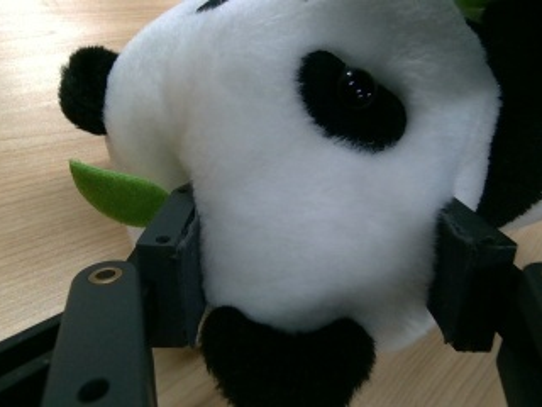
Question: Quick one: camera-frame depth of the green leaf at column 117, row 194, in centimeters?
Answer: ~11 cm

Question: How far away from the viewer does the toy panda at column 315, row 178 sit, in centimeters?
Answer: ~9 cm

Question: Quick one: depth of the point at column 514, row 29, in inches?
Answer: ~4 in

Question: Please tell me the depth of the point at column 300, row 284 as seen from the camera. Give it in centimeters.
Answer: ~9 cm

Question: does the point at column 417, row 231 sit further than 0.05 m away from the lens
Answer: yes

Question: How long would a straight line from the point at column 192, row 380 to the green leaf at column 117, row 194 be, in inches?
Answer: ~3 in

